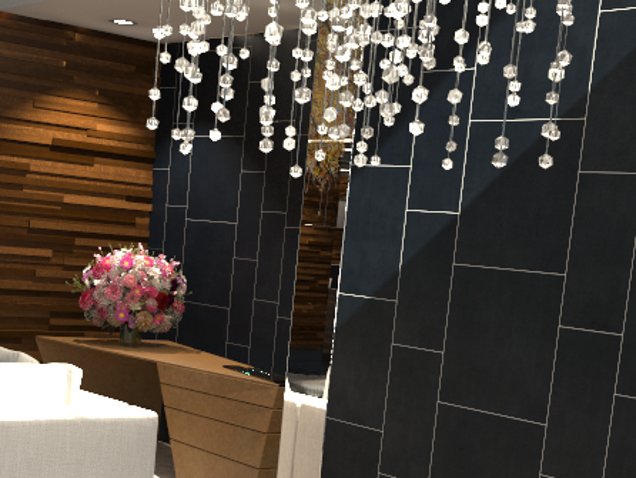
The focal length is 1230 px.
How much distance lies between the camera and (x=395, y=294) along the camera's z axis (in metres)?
5.23

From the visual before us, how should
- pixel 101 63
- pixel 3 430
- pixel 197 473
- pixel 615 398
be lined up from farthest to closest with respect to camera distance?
pixel 101 63 → pixel 197 473 → pixel 3 430 → pixel 615 398

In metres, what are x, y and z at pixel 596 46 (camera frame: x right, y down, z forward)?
(0.98, -0.66, 4.59)

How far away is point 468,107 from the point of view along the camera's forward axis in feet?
16.5

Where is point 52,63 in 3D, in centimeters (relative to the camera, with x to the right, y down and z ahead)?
(-178, -115, 840)

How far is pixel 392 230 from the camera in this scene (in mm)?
5276

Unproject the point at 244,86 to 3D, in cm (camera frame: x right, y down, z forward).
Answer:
(-48, -97, 823)

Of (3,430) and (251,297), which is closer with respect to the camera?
(3,430)

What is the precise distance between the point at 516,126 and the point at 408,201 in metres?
0.61

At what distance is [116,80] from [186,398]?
269 cm

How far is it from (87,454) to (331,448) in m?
1.09

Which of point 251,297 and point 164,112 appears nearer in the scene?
point 251,297

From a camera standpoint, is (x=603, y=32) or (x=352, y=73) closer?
(x=603, y=32)

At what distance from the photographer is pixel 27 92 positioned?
8297mm

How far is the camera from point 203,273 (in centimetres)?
844

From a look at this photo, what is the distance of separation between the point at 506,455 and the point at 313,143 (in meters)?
1.77

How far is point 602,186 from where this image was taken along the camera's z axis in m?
4.51

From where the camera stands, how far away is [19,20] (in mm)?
8244

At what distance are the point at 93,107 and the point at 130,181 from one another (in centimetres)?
58

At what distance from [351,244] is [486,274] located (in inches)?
31.1

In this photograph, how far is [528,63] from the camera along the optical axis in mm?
4813

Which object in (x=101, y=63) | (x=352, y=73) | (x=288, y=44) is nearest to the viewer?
(x=352, y=73)

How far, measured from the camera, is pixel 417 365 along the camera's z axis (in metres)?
5.10
